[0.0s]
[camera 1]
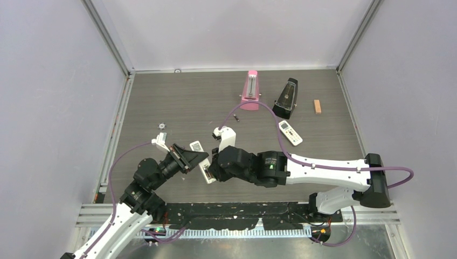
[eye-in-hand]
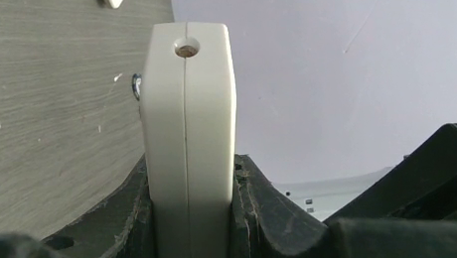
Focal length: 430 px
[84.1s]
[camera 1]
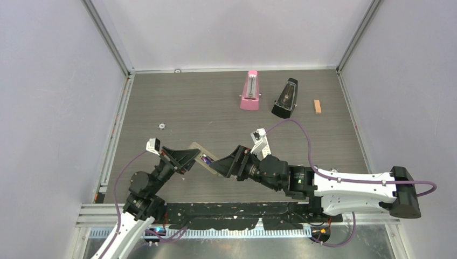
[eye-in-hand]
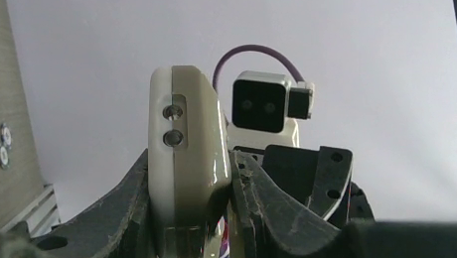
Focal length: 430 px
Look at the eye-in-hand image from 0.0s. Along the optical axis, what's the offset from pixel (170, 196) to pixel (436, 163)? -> About 9.2 centimetres further away.
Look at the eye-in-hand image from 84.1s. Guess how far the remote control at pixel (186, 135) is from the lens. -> It's about 11.1 centimetres away.
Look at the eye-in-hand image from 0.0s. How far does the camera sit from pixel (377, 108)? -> Estimated at 80.5 centimetres.
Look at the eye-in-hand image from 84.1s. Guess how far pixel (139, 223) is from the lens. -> It's roughly 9.1 centimetres from the lens.
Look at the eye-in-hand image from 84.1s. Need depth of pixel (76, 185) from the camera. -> Somewhere near 83.9 centimetres.
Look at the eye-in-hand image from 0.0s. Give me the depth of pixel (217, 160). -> Looks like 9.2 centimetres.
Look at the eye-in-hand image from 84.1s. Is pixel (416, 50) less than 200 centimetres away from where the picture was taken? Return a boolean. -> true
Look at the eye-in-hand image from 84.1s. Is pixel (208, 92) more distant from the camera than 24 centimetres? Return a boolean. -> false
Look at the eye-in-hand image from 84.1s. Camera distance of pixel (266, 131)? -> Depth: 34.1 centimetres.
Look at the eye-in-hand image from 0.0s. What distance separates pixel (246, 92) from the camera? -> It's 84.1 centimetres away.
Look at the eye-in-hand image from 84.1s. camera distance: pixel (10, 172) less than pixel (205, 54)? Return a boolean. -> true
